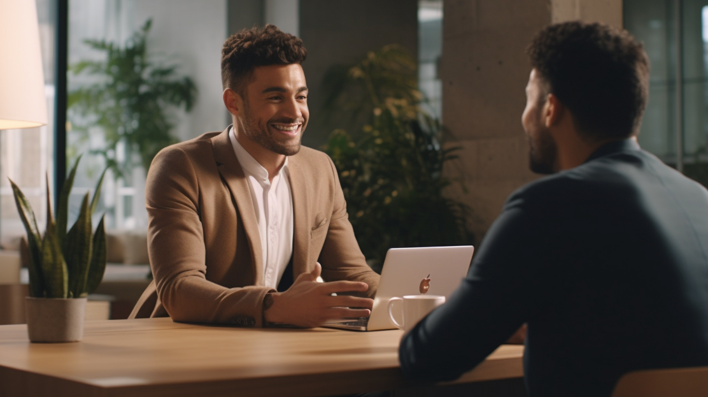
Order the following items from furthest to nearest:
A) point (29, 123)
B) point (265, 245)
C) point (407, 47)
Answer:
point (407, 47) → point (265, 245) → point (29, 123)

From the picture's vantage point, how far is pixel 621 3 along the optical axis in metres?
4.06

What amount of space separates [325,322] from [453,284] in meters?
0.29

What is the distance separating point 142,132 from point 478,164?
5.14 m

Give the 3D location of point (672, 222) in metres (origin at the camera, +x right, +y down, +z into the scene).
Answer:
(0.48, 0.04, 1.49)

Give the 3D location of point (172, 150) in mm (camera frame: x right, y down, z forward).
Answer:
(-470, -124, 2614)

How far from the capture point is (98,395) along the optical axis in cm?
136

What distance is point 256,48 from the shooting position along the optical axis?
278 cm

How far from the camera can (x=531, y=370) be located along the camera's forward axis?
1508mm

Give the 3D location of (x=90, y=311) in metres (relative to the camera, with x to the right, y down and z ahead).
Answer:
(-0.85, 0.36, 3.29)

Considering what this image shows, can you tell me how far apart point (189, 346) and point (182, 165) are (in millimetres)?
818

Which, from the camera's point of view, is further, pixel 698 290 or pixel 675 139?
pixel 675 139

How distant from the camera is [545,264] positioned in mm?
1451

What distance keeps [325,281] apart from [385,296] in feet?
2.56

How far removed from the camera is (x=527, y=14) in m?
3.94

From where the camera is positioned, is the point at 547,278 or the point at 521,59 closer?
the point at 547,278

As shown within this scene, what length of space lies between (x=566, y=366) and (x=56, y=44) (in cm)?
575

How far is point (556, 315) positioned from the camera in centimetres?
148

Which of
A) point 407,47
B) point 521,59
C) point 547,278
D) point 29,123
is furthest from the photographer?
point 407,47

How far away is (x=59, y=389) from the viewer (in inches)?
57.6

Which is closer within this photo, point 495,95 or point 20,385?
point 20,385

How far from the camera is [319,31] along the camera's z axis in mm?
8048

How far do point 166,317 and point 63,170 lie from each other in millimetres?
4281
